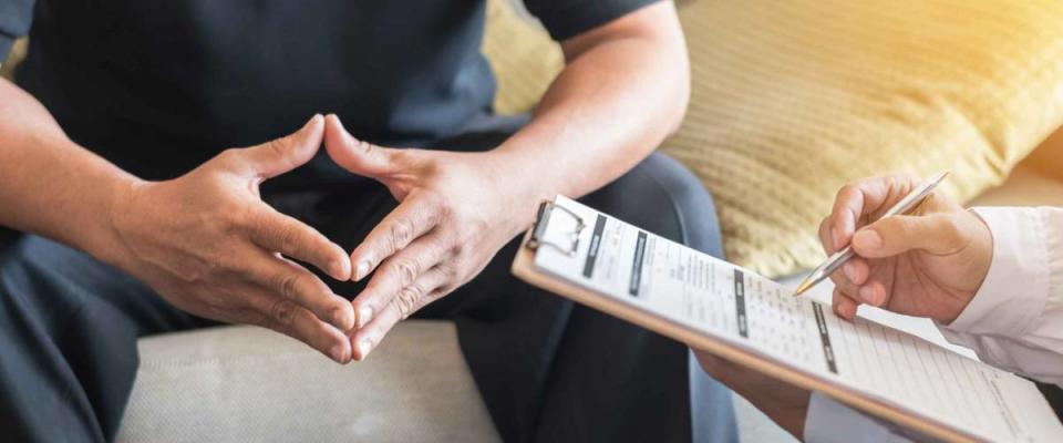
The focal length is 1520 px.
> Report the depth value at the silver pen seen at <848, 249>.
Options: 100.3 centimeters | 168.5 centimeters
100.3 centimeters
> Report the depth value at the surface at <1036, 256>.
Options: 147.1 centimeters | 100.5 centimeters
100.5 centimeters
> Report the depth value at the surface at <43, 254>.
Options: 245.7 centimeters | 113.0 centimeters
113.0 centimeters
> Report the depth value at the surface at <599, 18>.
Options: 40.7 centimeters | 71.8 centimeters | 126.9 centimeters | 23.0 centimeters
126.9 centimeters
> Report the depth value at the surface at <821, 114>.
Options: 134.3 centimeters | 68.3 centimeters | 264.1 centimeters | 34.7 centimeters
134.3 centimeters
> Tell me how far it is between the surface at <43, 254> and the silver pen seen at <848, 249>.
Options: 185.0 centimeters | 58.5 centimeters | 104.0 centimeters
58.5 centimeters
